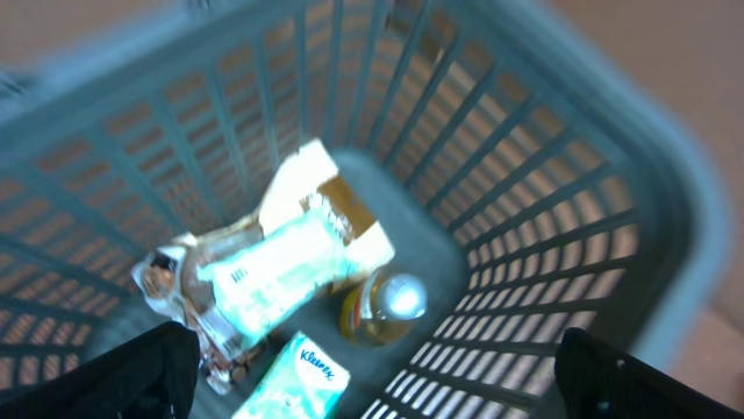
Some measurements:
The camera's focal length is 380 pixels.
In which direction and by how much should the end effector translate sideways to align with the teal packet @ (303,384)? Answer in a sentence.
Answer: The left-right offset of the teal packet @ (303,384) with respect to the end effector is 4.8 cm to the left.
In the direction the fingers point, how far is the teal packet @ (303,384) ahead of the jaws? Answer in a sentence.
Answer: Projected onto the approach axis, the distance from the fingertips to the teal packet @ (303,384) comes to 11.2 cm.
Based on the hand-eye camera, up or down to aim at the teal packet @ (303,384)? Answer in a sentence.
Answer: In this camera frame, the fingers aim at the teal packet @ (303,384) once they move down.
